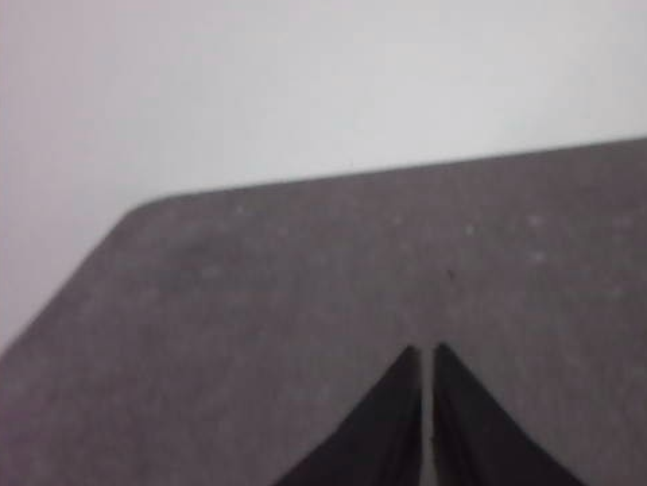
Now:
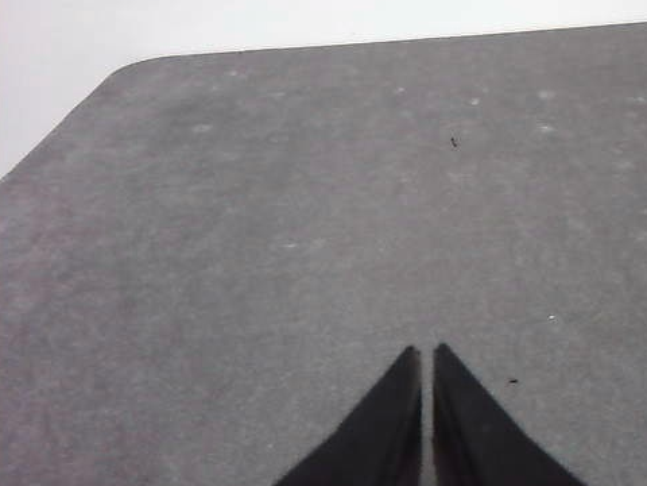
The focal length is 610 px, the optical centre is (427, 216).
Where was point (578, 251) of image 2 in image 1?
[576, 390]
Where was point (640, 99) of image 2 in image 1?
[625, 222]
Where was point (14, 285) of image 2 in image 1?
[32, 450]
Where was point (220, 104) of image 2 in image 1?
[228, 243]
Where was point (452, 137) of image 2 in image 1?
[449, 269]
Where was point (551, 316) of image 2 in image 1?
hidden
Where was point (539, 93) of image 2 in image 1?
[530, 219]
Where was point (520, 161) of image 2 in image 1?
[515, 292]
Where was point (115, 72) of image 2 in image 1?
[126, 213]
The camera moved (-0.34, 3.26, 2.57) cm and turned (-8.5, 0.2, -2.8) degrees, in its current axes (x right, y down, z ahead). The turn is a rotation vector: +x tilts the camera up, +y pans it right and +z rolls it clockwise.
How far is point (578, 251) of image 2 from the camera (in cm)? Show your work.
In image 1: (576, 390)
Lens distortion: small
Without the rotation = (576, 390) rotated by (8.5, -0.2, 2.8) degrees = (563, 302)
Parallax in y = 302 - 251 = 51 px
Pixels from centre = 302 - 216 = 86 px
Depth = (focal length * move down - pixels from centre * move ahead) / parallax = (610 * 3.26 - 86 * 2.57) / 51 = (1988.6 - 221.02) / 51 = 1767.58 / 51 = 34.7 cm
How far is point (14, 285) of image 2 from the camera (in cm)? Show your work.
In image 1: (32, 450)
Lens distortion: small
Without the rotation = (32, 450) rotated by (8.5, -0.2, 2.8) degrees = (37, 333)
Parallax in y = 333 - 285 = 48 px
Pixels from centre = 333 - 216 = 117 px
Depth = (focal length * move down - pixels from centre * move ahead) / parallax = (610 * 3.26 - 117 * 2.57) / 48 = (1988.6 - 300.69) / 48 = 1687.91 / 48 = 35.2 cm
